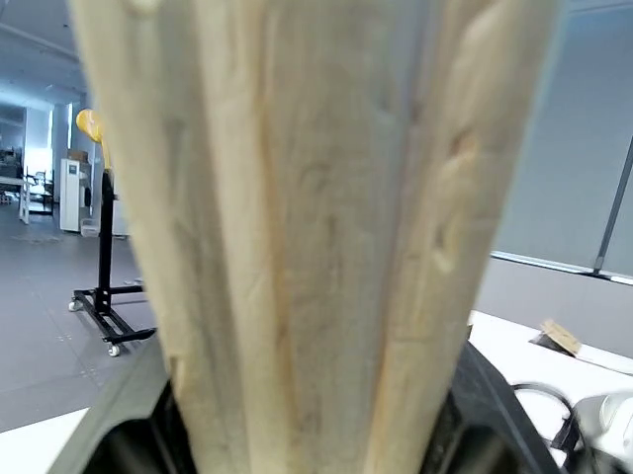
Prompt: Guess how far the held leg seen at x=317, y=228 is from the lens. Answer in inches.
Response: Roughly 1.8 inches.

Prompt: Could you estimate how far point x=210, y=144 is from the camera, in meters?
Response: The camera is 0.043 meters from point x=210, y=144.

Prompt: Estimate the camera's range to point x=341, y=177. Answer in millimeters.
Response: Around 43 millimeters.

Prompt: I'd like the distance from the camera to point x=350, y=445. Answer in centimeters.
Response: Point x=350, y=445 sits about 6.2 centimeters away.

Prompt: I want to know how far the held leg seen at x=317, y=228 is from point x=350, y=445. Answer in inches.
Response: About 1.9 inches apart.

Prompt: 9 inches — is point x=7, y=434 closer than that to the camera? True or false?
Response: false

